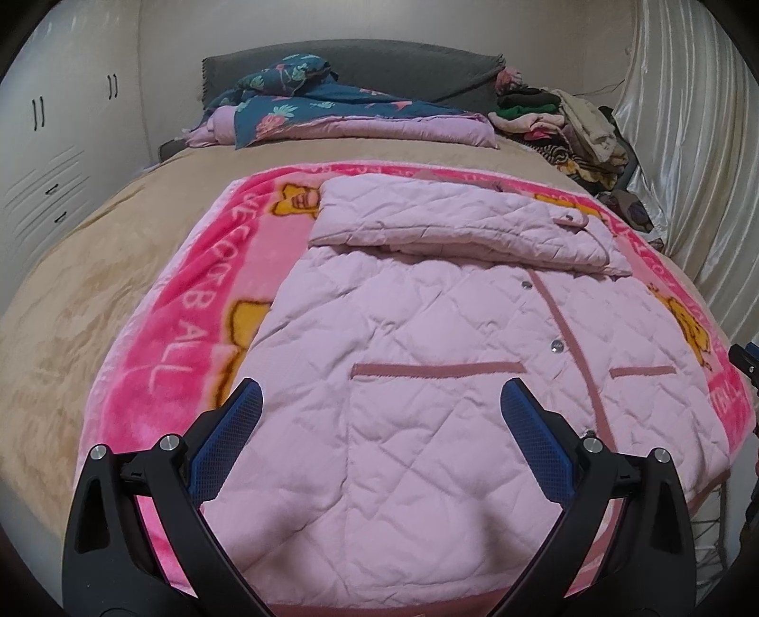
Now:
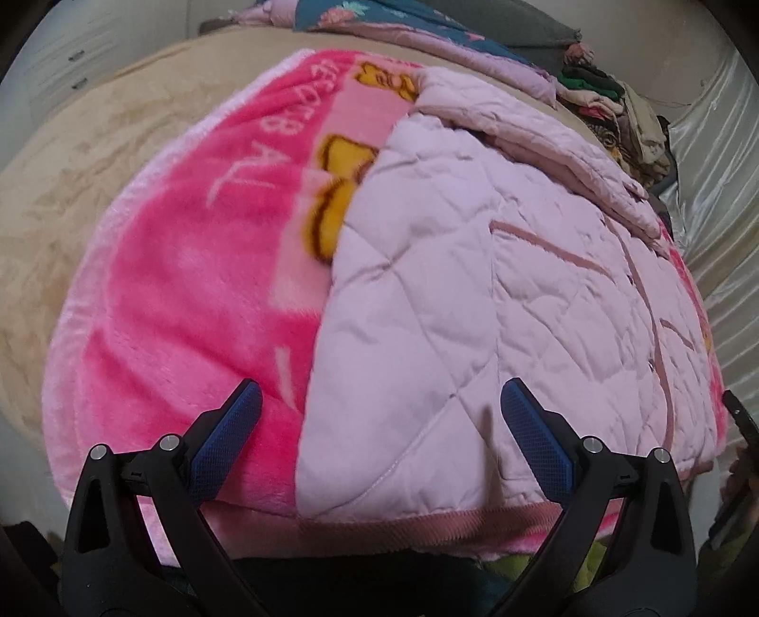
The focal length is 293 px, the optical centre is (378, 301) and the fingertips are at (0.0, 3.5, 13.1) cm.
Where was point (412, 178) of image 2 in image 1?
[281, 344]
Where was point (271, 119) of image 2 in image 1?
[190, 294]
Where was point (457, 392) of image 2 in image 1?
[302, 528]
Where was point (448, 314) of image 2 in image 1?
[289, 472]
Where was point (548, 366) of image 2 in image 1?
[398, 499]
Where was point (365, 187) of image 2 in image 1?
[243, 365]
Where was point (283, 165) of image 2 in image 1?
[198, 345]
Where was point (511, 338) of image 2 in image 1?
[359, 480]
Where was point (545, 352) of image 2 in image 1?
[396, 487]
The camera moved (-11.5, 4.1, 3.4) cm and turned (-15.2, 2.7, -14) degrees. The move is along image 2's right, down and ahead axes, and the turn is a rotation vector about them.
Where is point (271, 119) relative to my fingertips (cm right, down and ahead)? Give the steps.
Same point in image 1: (190, 294)
Lens distortion: too large to triangulate
Estimated depth ≈ 23.7 cm
Right of the camera ≈ -10.8 cm
Down from the camera ≈ -18.2 cm
Offset = (right, down, depth) - fingertips = (-10.8, -18.2, 23.7) - (0.0, 3.5, 13.1) = (-10.8, -21.7, 10.6) cm
Would closing now pinch that exact spot? no
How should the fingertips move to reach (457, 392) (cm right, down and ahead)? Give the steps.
Same point in image 1: (302, 528)
Lens distortion: too large to triangulate
Estimated depth ≈ 12.2 cm
Right of the camera ≈ 3.5 cm
Down from the camera ≈ 4.0 cm
Offset = (right, down, depth) - fingertips = (3.5, 4.0, 12.2) - (0.0, 3.5, 13.1) = (3.5, 0.5, -0.9) cm
Would closing now pinch that exact spot? maybe
